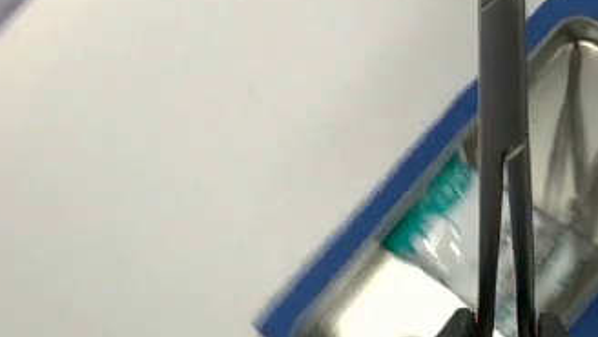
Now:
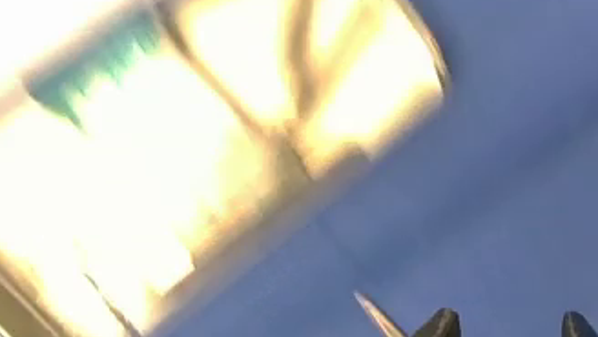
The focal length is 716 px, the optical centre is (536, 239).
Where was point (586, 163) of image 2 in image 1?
out of view
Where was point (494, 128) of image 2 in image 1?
out of view
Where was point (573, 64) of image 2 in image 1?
out of view
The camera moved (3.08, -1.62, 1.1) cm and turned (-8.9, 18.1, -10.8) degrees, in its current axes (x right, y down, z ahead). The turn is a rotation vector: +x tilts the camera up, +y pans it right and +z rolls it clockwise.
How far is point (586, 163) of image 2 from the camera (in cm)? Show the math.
In image 1: out of view, so can't triangulate
Estimated depth: about 33.8 cm
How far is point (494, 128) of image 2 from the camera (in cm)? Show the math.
In image 1: out of view, so can't triangulate
Estimated depth: about 32.7 cm
